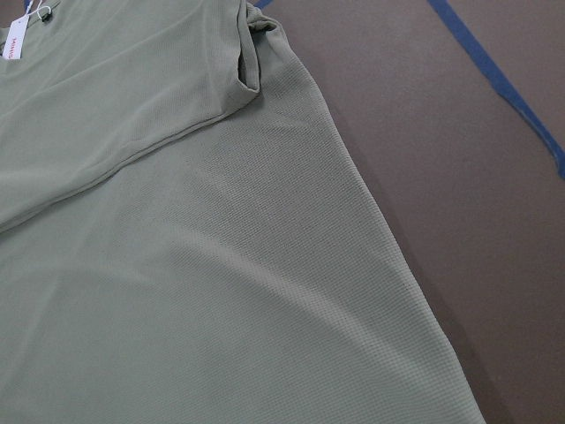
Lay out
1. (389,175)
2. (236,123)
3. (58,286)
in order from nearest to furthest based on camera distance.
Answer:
1. (389,175)
2. (236,123)
3. (58,286)

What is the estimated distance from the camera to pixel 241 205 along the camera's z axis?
315mm

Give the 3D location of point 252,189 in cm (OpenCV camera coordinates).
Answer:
(-2.4, -1.6, 31.5)

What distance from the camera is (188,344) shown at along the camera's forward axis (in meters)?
0.300

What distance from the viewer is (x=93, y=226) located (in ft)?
1.232

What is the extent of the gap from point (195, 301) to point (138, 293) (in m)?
0.057

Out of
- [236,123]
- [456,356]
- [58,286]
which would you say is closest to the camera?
[456,356]

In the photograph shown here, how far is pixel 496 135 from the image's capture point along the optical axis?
252 millimetres

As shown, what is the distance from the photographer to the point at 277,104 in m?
0.327

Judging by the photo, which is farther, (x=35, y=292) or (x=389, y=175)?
(x=35, y=292)

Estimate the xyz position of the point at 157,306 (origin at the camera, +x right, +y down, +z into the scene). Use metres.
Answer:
(-0.099, 0.075, 0.321)

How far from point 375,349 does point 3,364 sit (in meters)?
0.347

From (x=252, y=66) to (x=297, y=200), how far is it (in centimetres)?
12.8

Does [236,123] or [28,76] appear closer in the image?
[236,123]

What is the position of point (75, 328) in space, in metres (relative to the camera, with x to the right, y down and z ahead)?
(-0.179, 0.101, 0.350)

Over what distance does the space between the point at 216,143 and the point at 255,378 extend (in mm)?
186

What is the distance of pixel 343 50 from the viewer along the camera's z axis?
317mm

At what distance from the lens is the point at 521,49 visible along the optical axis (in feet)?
0.854

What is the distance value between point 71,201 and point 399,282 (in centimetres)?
32.1

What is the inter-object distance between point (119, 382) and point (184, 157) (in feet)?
0.614

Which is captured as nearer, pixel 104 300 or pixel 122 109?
pixel 104 300

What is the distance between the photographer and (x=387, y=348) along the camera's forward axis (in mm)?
240

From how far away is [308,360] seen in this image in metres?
0.261
